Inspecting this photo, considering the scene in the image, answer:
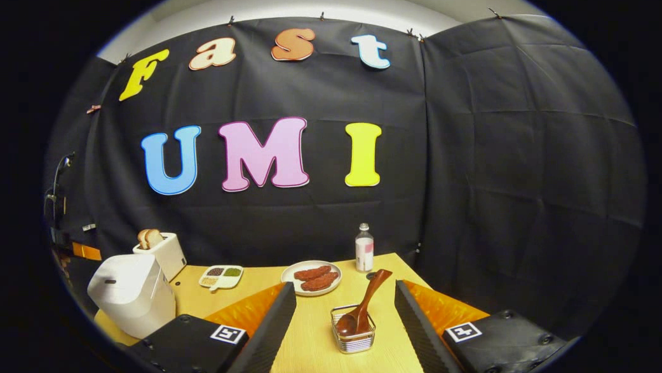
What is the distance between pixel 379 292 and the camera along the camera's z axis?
51.8 centimetres

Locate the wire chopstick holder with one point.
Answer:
(355, 341)

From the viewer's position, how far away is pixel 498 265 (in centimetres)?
56.9

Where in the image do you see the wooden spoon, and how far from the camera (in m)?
(364, 307), 0.332 m

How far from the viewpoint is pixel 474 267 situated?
26.72 inches

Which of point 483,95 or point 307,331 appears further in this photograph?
point 483,95

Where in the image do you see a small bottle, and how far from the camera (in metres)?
[364, 247], 0.640 metres

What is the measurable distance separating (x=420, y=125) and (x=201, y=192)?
3.636ft

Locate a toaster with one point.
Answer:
(159,252)

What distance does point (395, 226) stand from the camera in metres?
0.963

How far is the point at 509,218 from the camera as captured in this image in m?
0.560

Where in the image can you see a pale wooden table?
(318, 366)

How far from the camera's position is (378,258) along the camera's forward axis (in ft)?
2.457

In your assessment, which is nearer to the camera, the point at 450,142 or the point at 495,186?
the point at 495,186

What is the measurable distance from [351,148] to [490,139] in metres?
0.630

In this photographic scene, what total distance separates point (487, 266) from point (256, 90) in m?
1.314

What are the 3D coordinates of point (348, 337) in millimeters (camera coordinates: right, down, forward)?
(25, 306, 268)

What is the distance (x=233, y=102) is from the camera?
72.1 centimetres

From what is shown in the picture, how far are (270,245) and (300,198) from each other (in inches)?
10.54

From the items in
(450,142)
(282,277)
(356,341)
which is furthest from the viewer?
(450,142)

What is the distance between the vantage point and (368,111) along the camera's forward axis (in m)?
0.891

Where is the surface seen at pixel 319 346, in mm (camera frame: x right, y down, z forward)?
(-35, 395, 313)
